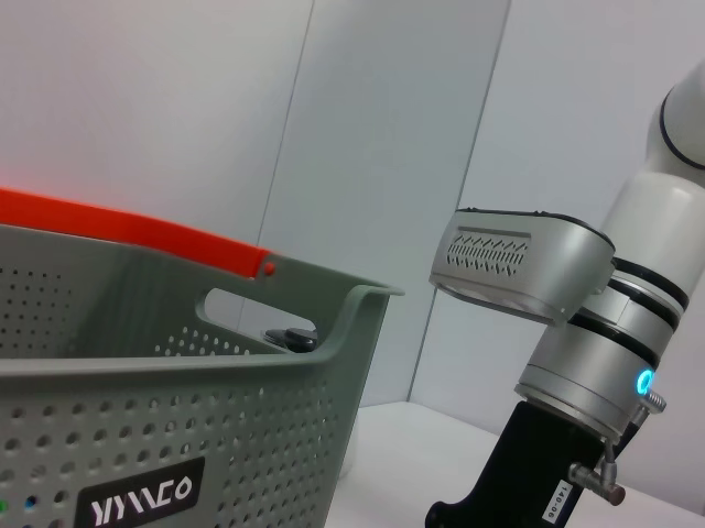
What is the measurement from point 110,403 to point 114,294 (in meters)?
0.291

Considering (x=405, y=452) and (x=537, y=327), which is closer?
(x=405, y=452)

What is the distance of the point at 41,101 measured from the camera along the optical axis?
17.91 inches

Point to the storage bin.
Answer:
(165,439)

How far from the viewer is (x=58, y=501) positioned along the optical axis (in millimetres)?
226

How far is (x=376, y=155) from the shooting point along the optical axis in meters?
0.769

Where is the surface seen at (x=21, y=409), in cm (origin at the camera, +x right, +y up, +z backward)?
(-10.0, -4.4, -20.9)

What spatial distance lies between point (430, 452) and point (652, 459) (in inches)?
11.14

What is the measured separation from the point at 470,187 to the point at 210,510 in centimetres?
73.3

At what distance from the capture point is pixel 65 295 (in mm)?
484

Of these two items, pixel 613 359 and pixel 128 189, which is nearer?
pixel 613 359

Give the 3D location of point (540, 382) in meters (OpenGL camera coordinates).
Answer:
(0.117, -0.069, -0.406)

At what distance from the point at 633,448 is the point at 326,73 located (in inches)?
22.87

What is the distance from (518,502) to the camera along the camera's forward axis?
39.8 centimetres

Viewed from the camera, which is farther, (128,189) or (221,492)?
(128,189)

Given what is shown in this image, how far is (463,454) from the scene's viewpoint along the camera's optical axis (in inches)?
30.75

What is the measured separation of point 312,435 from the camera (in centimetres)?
34.5

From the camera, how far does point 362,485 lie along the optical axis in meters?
0.612
